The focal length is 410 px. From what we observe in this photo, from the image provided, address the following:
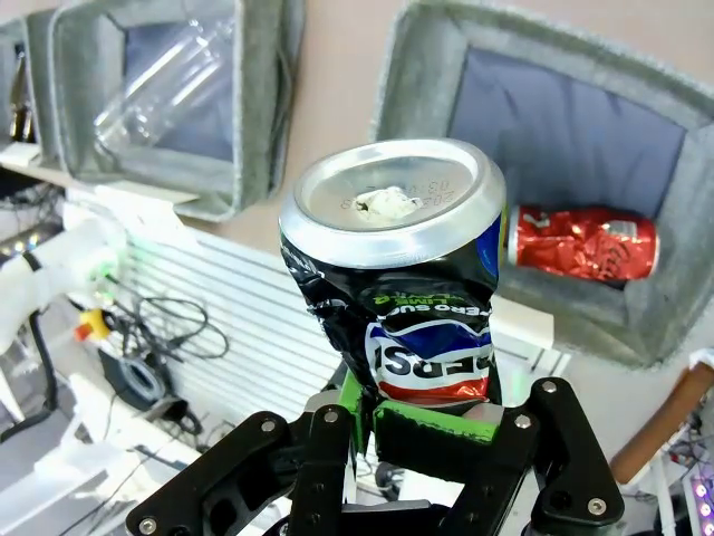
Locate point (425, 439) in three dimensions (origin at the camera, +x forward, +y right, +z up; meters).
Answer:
(0.108, 0.018, -0.046)

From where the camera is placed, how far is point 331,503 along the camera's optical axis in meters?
0.080

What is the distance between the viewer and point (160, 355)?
0.826 meters

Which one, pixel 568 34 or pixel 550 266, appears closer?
pixel 568 34

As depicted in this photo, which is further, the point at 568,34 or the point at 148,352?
the point at 148,352

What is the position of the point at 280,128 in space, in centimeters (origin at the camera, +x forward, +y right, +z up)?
(36.5, -7.8, 14.0)

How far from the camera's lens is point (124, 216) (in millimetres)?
414

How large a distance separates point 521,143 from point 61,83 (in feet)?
1.628

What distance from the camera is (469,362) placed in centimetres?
10.9

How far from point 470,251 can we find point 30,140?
0.711 m

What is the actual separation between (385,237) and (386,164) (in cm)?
3.4

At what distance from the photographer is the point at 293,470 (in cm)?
10.7

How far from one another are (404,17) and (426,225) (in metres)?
0.185

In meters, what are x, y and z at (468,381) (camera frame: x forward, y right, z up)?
(0.112, 0.031, -0.031)

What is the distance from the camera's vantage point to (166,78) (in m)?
0.380

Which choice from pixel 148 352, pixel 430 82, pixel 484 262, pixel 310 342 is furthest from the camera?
pixel 148 352

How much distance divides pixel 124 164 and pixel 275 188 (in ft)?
0.721

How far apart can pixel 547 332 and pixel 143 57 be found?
20.07 inches

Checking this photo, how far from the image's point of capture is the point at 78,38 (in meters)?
0.325

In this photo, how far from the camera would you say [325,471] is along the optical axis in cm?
8.9

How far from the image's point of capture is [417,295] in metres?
0.100

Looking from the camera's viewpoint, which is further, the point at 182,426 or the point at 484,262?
the point at 182,426

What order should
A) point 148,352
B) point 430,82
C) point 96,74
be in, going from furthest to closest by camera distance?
point 148,352 → point 96,74 → point 430,82
